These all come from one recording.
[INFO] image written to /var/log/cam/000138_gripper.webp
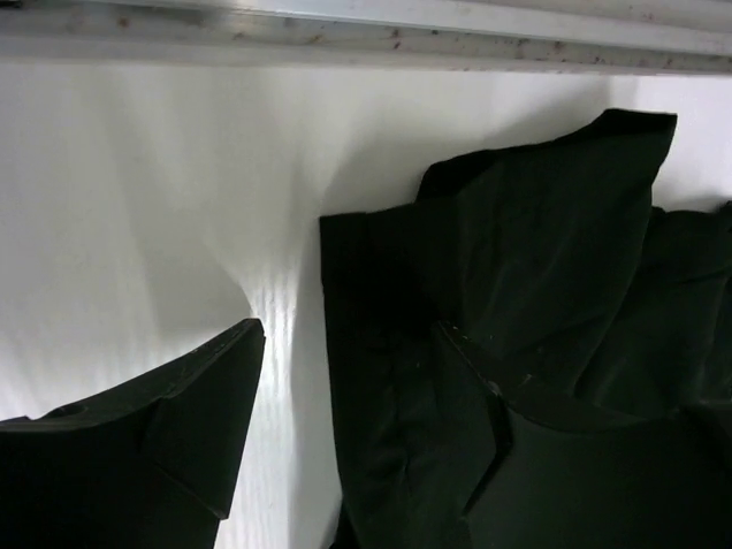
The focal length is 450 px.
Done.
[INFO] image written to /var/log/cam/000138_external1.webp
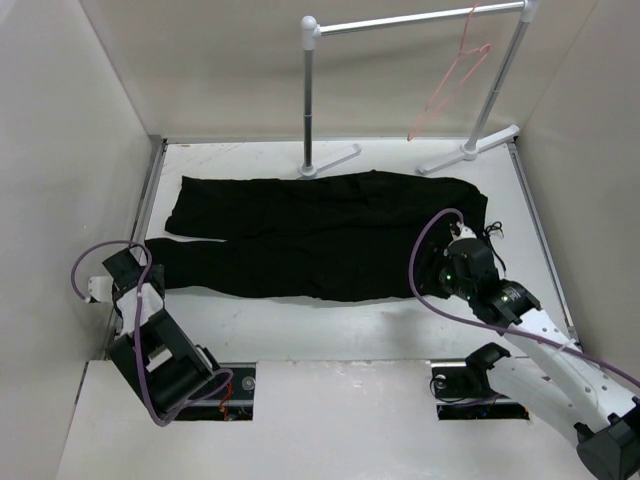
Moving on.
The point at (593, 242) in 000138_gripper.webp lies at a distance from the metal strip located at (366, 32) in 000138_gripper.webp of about 0.126 metres.
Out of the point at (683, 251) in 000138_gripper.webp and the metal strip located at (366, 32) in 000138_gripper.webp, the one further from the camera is the point at (683, 251) in 000138_gripper.webp.
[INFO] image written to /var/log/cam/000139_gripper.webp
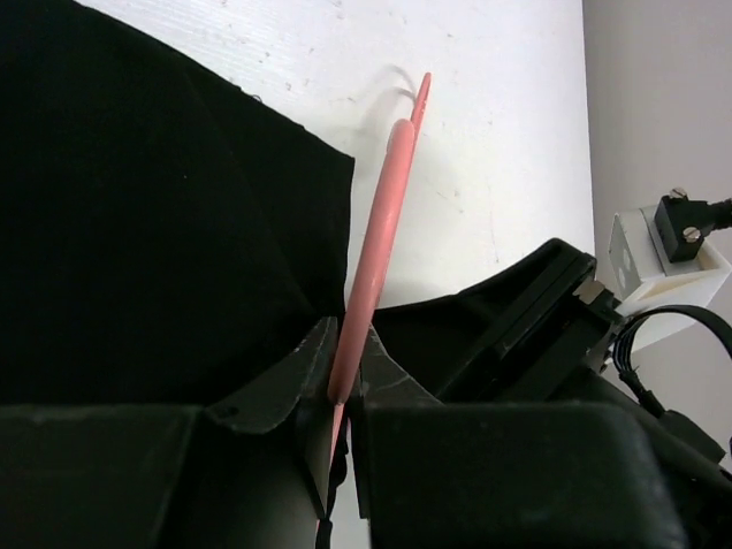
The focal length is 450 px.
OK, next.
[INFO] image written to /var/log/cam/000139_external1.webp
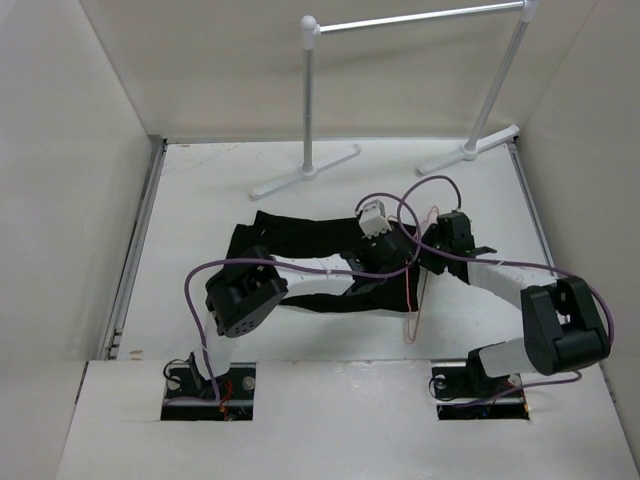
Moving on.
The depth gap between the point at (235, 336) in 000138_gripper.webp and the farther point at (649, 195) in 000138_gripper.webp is 0.068 metres.
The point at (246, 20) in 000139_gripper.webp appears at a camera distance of 0.233 metres.
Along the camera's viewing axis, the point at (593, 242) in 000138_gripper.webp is 0.193 metres out.
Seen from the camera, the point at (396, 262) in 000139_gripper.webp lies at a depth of 0.289 metres.
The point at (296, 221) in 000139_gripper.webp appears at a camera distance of 0.248 metres.
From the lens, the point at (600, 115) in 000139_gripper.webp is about 0.514 metres away.
